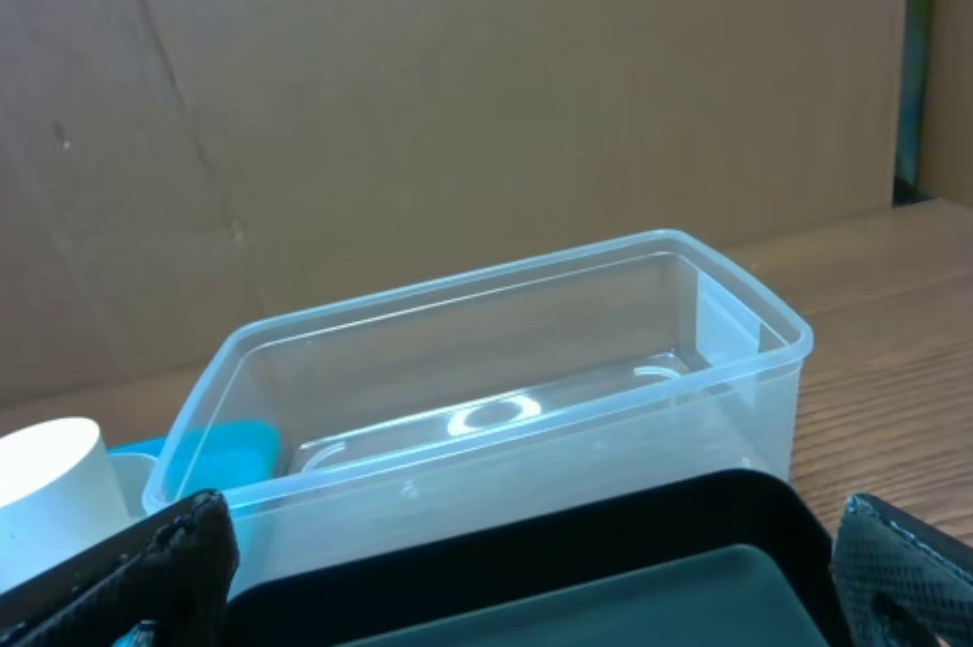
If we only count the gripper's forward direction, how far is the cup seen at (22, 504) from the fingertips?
I'd say 0.151 meters.

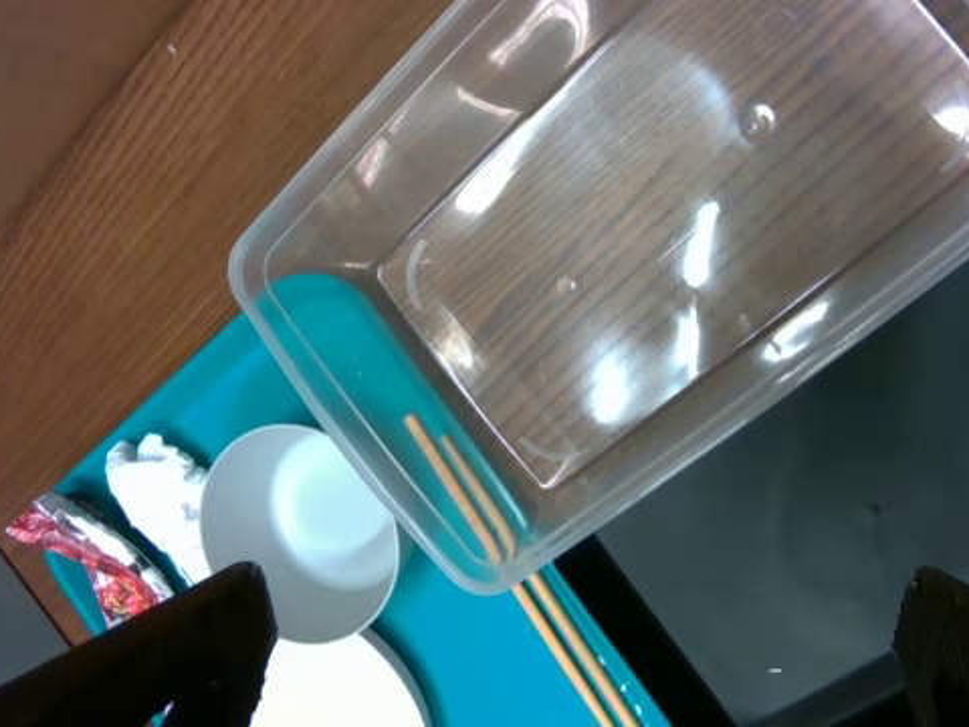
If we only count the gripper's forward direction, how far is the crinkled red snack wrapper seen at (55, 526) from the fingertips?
I'd say 0.242 meters.

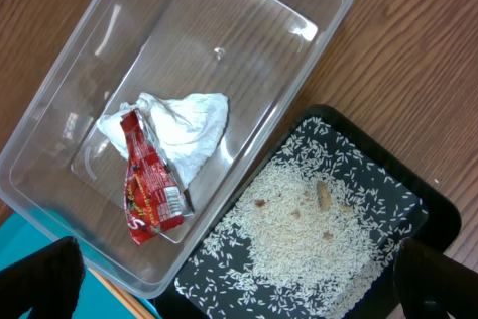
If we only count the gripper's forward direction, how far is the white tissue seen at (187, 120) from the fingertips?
I'd say 0.251 meters.

